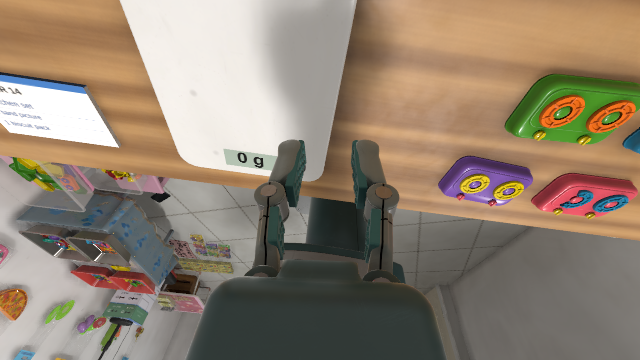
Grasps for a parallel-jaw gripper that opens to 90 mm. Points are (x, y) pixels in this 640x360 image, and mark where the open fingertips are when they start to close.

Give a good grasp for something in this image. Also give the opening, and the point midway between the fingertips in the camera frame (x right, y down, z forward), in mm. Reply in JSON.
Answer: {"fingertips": [[453, 200], [506, 152]], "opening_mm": 87, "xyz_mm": [192, -1, 288]}

